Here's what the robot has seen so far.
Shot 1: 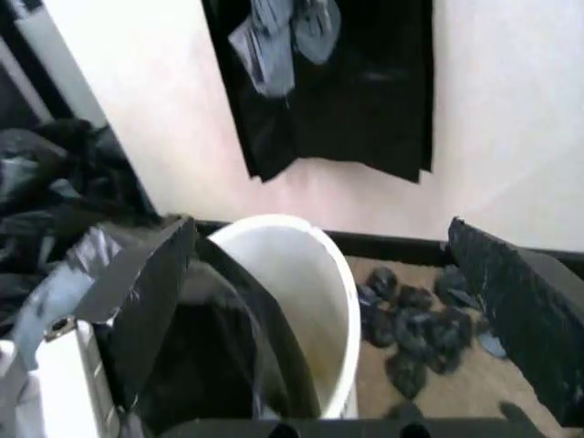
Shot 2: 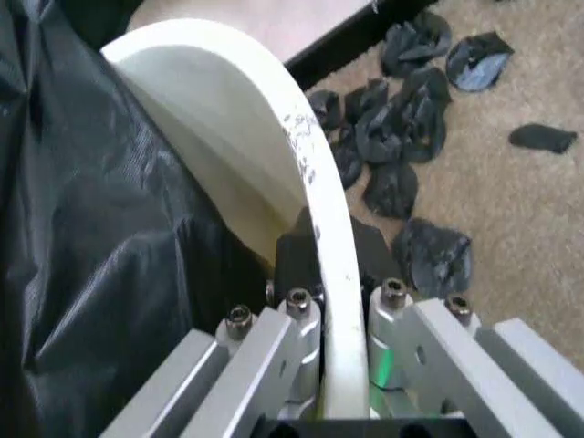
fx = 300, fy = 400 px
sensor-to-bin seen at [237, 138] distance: 175 mm
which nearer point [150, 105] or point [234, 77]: Point [234, 77]
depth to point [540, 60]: 335 mm
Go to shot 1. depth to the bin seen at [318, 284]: 391 mm
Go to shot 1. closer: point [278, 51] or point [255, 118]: Point [278, 51]
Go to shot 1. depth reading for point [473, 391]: 459 mm
